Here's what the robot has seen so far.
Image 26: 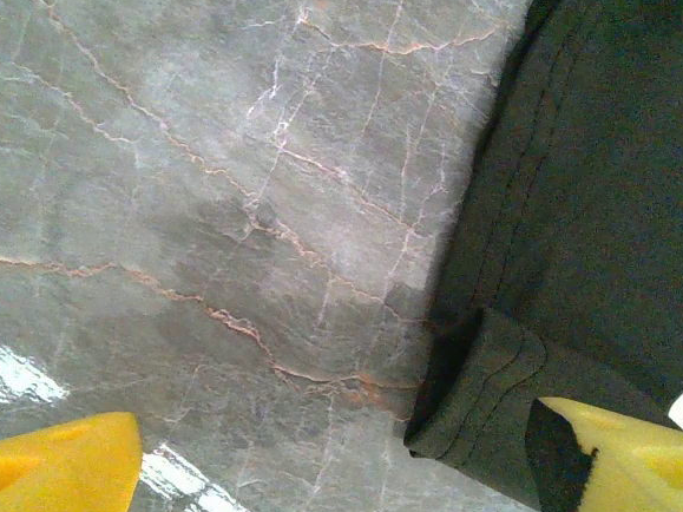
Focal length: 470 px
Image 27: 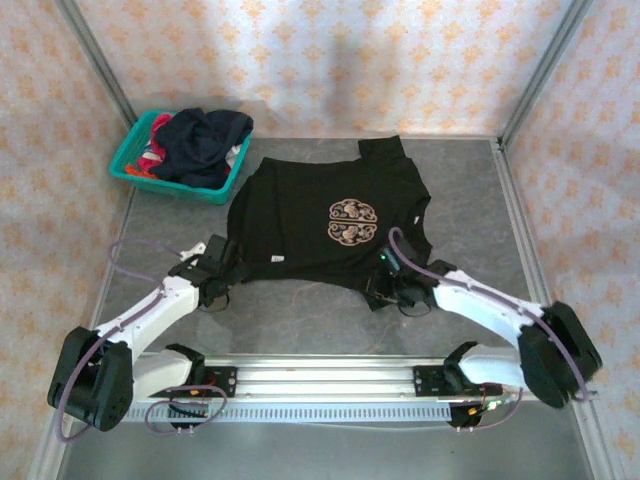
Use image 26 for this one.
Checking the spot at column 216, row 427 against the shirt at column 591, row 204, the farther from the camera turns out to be the shirt at column 591, row 204.
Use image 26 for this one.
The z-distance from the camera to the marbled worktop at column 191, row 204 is 0.12 metres.
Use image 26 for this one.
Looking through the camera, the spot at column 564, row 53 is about 0.15 metres away.
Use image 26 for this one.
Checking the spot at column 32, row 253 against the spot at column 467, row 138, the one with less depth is the spot at column 32, row 253.
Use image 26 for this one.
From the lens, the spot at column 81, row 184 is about 0.11 metres away.
